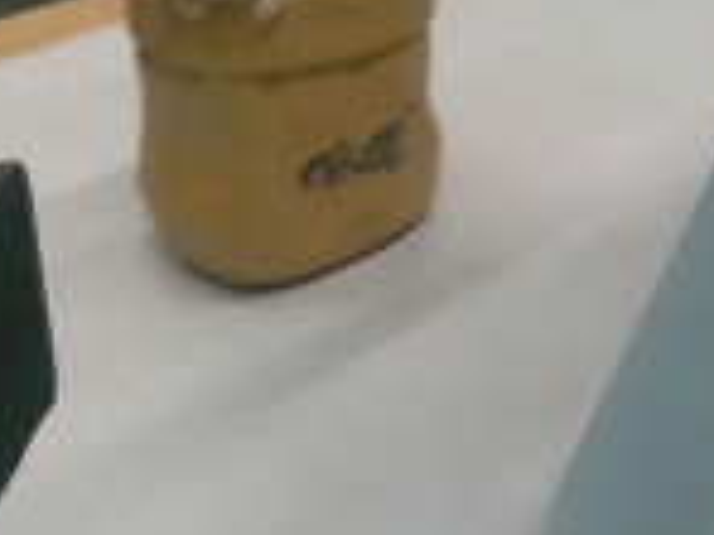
[request] Does point [576, 65] appear closer to the camera than point [171, 151] in this picture?
(a) No (b) Yes
[reply] (a)
[request] How much extra depth does point [98, 2] have over point [373, 412]?
(a) 0.287 m (b) 0.181 m (c) 0.114 m (d) 0.456 m
[reply] (a)
[request] What's the distance from my viewpoint to point [258, 359]?
(a) 0.255 m (b) 0.126 m
[reply] (a)
[request] Estimate the distance that separates point [576, 65] and point [171, 151].
(a) 0.183 m (b) 0.540 m (c) 0.262 m (d) 0.376 m
[reply] (a)
